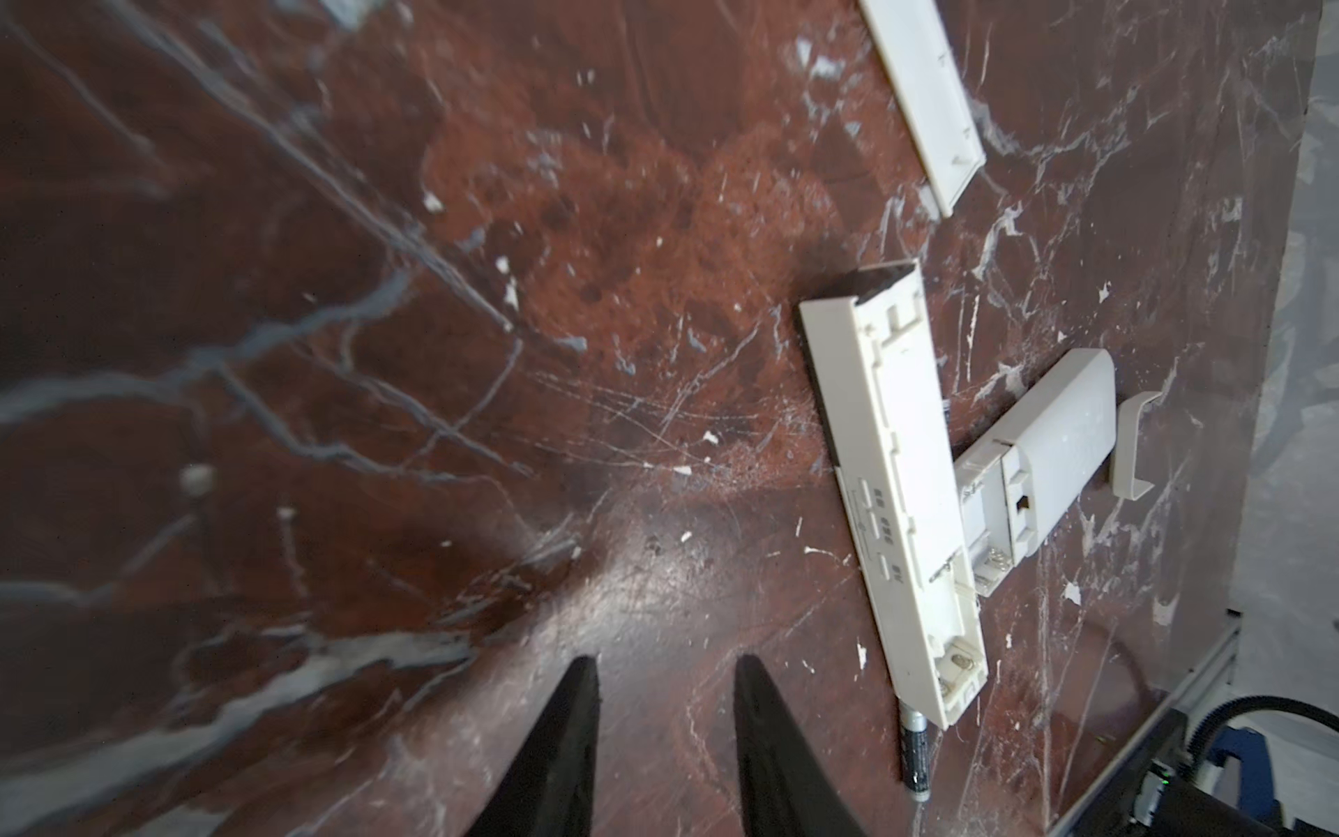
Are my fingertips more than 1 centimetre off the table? yes
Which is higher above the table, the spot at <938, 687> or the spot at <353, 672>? the spot at <938, 687>
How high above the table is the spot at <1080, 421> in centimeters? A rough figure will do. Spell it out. two centimetres
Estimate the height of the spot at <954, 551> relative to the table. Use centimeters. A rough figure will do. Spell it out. two centimetres
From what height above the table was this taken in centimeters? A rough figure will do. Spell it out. ten centimetres
